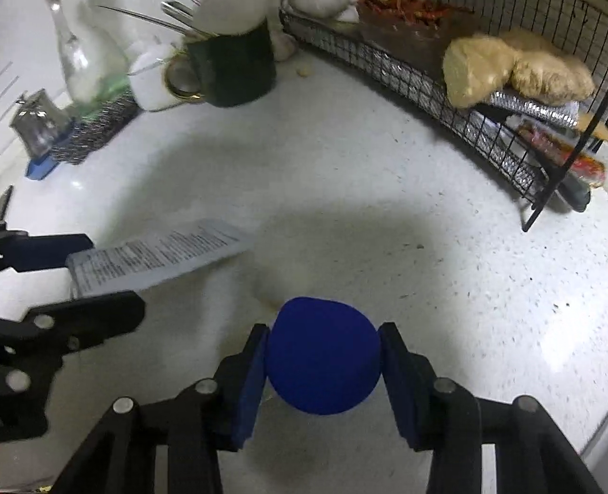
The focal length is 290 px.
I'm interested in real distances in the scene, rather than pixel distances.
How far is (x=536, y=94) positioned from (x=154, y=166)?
0.331 meters

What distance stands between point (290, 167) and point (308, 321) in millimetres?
148

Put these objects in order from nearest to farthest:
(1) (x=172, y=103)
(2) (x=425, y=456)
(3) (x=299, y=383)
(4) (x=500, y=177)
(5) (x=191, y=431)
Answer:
(5) (x=191, y=431) < (3) (x=299, y=383) < (2) (x=425, y=456) < (4) (x=500, y=177) < (1) (x=172, y=103)

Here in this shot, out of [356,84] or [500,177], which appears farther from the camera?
[356,84]

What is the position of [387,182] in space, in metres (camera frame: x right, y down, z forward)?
(0.060, -0.047, 0.202)

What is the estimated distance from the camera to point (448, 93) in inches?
6.28

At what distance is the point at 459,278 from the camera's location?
0.522 ft

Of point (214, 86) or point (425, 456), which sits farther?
point (214, 86)

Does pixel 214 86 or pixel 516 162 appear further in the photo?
pixel 214 86

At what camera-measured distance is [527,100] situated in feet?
0.443

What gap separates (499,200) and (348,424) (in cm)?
18.8

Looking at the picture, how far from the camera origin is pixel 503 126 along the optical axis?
156mm

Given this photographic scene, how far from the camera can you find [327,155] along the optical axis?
22.4 cm

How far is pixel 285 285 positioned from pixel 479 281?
121mm

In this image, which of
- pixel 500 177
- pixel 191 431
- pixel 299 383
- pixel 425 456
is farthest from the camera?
pixel 500 177

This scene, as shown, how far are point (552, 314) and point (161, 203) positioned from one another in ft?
1.023

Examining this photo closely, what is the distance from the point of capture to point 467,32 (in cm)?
18.8

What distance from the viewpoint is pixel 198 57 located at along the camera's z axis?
22.3cm

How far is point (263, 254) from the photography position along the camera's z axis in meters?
0.187

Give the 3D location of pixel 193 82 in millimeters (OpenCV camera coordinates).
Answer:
(-127, -184, 271)

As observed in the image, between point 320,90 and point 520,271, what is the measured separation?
25.2 centimetres

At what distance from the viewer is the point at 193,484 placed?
3.9 centimetres

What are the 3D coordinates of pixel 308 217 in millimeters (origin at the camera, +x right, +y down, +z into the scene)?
(3, -20, 196)
